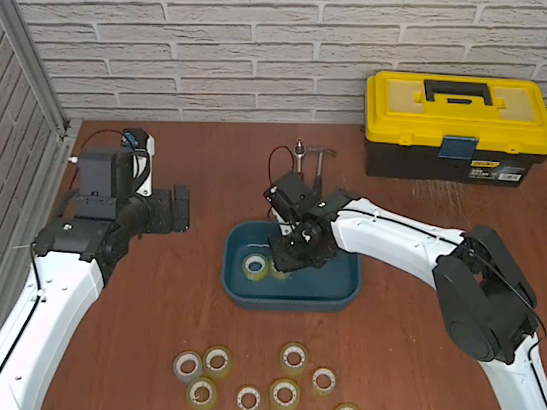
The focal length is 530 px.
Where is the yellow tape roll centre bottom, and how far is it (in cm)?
(285, 394), 84.6 cm
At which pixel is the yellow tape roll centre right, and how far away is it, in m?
(323, 379), 0.863 m
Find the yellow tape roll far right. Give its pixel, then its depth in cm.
(255, 276), 98.1 cm
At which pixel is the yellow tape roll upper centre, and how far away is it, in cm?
(294, 355), 88.5 cm
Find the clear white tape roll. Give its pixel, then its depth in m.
(187, 364), 0.876 m
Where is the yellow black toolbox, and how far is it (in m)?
(485, 129), 1.006 m
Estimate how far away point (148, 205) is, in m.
0.719
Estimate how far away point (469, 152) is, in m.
1.019
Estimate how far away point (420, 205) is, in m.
1.096
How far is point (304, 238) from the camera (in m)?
0.737
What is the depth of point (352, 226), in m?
0.686
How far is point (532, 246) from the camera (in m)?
1.044
